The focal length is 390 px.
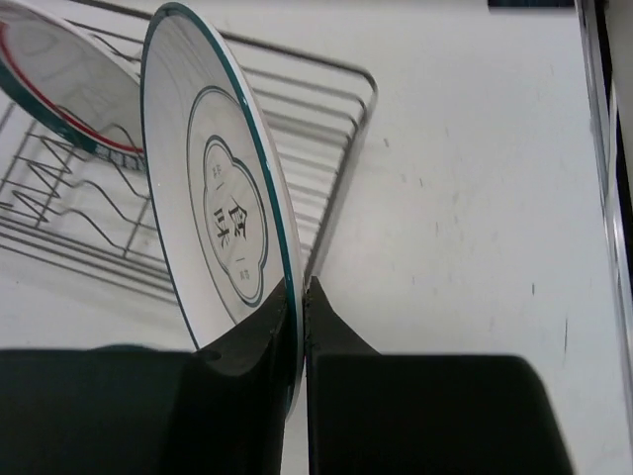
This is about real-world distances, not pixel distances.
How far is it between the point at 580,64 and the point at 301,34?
34.7 cm

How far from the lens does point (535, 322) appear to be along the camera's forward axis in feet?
1.329

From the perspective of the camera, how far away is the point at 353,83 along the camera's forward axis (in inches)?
18.62

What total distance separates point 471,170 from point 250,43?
1.037 ft

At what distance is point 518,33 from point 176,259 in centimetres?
50.1

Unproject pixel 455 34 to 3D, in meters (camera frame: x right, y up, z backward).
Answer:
(0.175, 0.264, -0.484)

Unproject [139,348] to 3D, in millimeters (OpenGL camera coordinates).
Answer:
(-191, -114, -415)

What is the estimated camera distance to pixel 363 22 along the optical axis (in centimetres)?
49.1

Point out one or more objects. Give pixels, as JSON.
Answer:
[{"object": "wire dish rack", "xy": [326, 109]}]

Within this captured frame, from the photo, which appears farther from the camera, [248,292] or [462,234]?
[462,234]

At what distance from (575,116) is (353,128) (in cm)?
26.4

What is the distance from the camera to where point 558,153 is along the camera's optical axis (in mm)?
444

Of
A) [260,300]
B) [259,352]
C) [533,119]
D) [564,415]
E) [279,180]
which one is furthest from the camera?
[533,119]

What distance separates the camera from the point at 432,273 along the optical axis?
1.374 feet

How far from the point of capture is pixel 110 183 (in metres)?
0.458

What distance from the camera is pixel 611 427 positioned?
0.385 m

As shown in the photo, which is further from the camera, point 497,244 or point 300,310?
point 497,244

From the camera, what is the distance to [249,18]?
19.59 inches
